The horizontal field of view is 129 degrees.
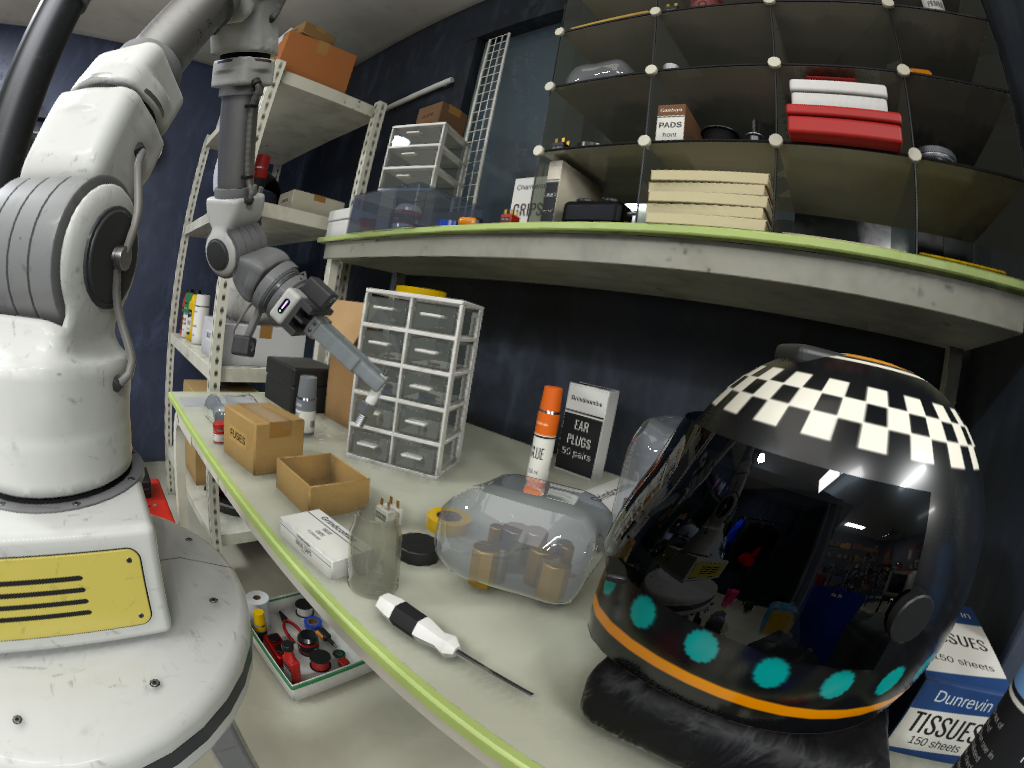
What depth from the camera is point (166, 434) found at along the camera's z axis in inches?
69.74

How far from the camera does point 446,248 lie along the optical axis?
94.2 centimetres

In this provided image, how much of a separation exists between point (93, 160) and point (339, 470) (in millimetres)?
584

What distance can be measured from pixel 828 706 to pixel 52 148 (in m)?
0.595

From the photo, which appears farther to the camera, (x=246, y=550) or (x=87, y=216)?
(x=246, y=550)

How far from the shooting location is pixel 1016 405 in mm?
346

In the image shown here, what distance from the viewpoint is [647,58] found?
2.525ft

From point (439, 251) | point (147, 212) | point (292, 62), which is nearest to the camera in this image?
point (439, 251)

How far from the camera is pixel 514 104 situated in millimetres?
1331

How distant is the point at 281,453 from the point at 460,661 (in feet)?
1.616

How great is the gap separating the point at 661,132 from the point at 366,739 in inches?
58.07

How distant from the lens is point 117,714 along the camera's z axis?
13.3cm

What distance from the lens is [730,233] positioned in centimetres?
56.1

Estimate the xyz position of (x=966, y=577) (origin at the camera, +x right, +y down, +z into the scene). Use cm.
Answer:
(29.4, 12.5, 16.9)

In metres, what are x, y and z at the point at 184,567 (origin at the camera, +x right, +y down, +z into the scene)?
(-0.260, 0.146, 0.275)

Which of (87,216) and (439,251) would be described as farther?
(439,251)

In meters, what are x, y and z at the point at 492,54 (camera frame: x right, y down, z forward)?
(-0.067, -1.139, 1.287)

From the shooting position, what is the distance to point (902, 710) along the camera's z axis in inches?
8.52

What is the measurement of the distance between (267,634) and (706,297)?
1517 millimetres

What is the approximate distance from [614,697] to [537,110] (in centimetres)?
148.8

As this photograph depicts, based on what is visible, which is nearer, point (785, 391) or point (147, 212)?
point (785, 391)

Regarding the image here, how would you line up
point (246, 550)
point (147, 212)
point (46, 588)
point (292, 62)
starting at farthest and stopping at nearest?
1. point (147, 212)
2. point (246, 550)
3. point (292, 62)
4. point (46, 588)

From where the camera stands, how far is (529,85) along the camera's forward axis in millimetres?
1292
